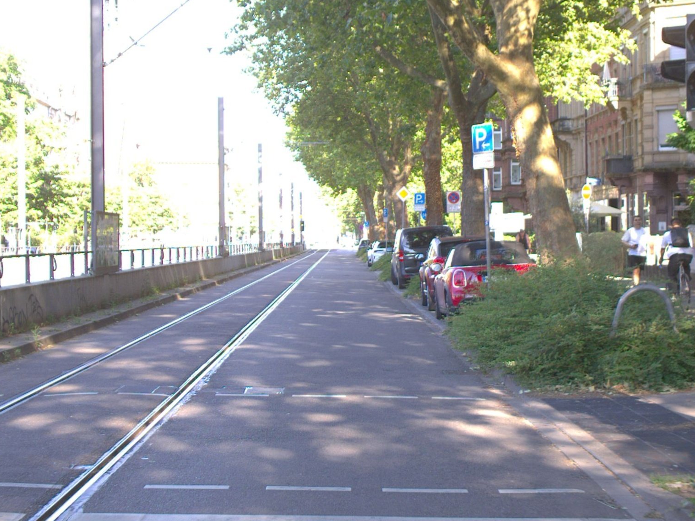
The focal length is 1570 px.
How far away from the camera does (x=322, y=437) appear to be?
11286 millimetres

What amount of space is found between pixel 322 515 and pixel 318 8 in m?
38.2

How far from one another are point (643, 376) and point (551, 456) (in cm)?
471

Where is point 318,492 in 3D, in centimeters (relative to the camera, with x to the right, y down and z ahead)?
(-16, 126, 864)

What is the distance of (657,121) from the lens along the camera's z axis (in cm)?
7833

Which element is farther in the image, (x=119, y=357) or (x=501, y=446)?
(x=119, y=357)

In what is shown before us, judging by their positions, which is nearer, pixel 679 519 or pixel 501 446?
pixel 679 519

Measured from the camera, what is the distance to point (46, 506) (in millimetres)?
8236

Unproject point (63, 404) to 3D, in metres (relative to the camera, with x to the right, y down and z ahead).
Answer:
(-2.36, 1.19, 13.07)

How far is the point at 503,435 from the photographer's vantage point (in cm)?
1157

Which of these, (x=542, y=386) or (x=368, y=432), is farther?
(x=542, y=386)

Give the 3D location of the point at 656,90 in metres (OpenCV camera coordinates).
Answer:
(15.32, -8.37, 78.36)

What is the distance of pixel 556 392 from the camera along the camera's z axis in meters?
14.9

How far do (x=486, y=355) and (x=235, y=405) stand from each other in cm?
443

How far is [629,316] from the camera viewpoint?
1512 centimetres

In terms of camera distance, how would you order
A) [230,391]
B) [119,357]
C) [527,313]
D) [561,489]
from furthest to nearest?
[119,357] > [527,313] > [230,391] > [561,489]

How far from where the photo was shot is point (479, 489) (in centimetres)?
886

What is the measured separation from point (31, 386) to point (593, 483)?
294 inches

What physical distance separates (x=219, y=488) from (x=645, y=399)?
20.5 ft

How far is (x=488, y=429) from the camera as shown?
1176cm

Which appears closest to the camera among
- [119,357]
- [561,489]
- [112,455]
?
[561,489]

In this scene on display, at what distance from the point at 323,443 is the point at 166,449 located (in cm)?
115

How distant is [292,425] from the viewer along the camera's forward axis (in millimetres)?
11901
